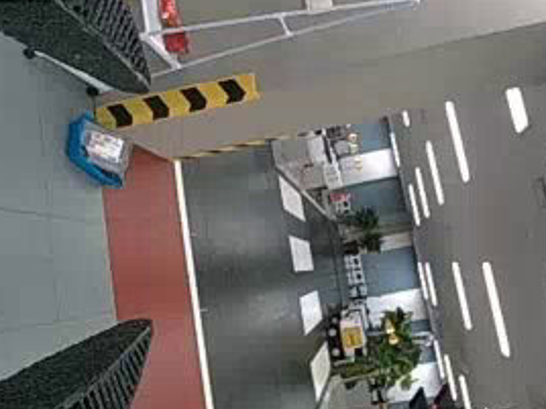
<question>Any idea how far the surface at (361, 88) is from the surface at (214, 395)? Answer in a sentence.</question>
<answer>My estimate is 2.17 meters.</answer>
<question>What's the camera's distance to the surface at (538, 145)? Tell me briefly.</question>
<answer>Roughly 3.42 meters from the viewpoint.</answer>
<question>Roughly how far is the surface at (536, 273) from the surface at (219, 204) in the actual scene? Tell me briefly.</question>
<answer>Somewhere around 3.09 meters.</answer>
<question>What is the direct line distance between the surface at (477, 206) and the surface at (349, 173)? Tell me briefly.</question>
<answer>Close to 7.06 meters.</answer>
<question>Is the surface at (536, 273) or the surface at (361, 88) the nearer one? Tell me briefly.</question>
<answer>Looks like the surface at (361, 88).</answer>
